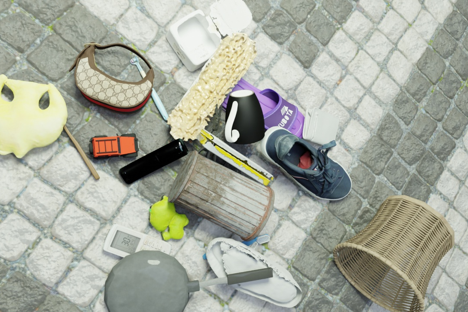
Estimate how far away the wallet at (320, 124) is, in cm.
98.8
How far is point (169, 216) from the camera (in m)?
0.848
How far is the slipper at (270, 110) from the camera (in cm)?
92.7
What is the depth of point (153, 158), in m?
0.841
